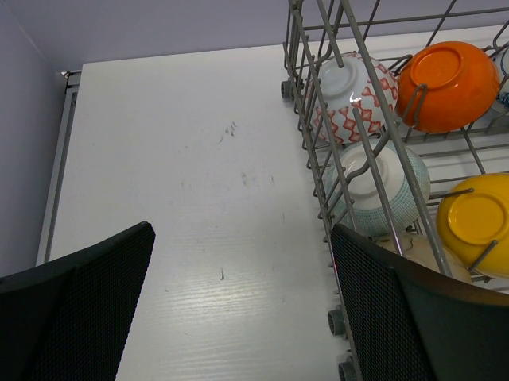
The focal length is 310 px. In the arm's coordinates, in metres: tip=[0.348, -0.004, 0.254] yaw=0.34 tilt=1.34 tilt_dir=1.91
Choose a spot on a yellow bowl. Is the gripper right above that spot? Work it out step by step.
Yellow bowl: at (472, 220)
Where the gripper would land: (252, 298)
Offset right in the picture ~ 0.213 m
Offset up in the picture ~ 0.059 m
Picture right, in the arm's axes = (cos(yaw), sin(yaw)) = (cos(0.34), sin(0.34)) = (0.943, 0.333)
Picture up, in the arm's axes = (-sin(yaw), cos(yaw)) = (-0.333, 0.943)
Move = offset right * picture right + offset up * picture up = 0.213 * (0.943, 0.333) + 0.059 * (-0.333, 0.943) = (0.181, 0.127) m
New position = tip + move = (0.348, -0.004) + (0.181, 0.127) = (0.529, 0.123) m
Length of the move = sqrt(0.181**2 + 0.127**2) = 0.221 m
Lined up (within 0.02 m)? 0.221 >= 0.02, so no
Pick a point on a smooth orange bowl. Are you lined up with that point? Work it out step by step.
Smooth orange bowl: at (460, 75)
Where the gripper would land: (252, 298)
Offset right in the picture ~ 0.229 m
Offset up in the picture ~ 0.218 m
Picture right, in the arm's axes = (cos(yaw), sin(yaw)) = (cos(0.34), sin(0.34)) = (0.943, 0.333)
Picture up, in the arm's axes = (-sin(yaw), cos(yaw)) = (-0.333, 0.943)
Move = offset right * picture right + offset up * picture up = 0.229 * (0.943, 0.333) + 0.218 * (-0.333, 0.943) = (0.143, 0.282) m
New position = tip + move = (0.348, -0.004) + (0.143, 0.282) = (0.491, 0.278) m
Length of the move = sqrt(0.143**2 + 0.282**2) = 0.316 m
Lined up (within 0.02 m)? 0.316 >= 0.02, so no
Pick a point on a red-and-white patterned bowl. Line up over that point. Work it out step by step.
Red-and-white patterned bowl: at (347, 86)
Where the gripper would land: (252, 298)
Offset right in the picture ~ 0.104 m
Offset up in the picture ~ 0.208 m
Picture right, in the arm's axes = (cos(yaw), sin(yaw)) = (cos(0.34), sin(0.34)) = (0.943, 0.333)
Picture up, in the arm's axes = (-sin(yaw), cos(yaw)) = (-0.333, 0.943)
Move = offset right * picture right + offset up * picture up = 0.104 * (0.943, 0.333) + 0.208 * (-0.333, 0.943) = (0.029, 0.231) m
New position = tip + move = (0.348, -0.004) + (0.029, 0.231) = (0.377, 0.227) m
Length of the move = sqrt(0.029**2 + 0.231**2) = 0.233 m
Lined up before the move (within 0.02 m)? 0.233 >= 0.02, so no
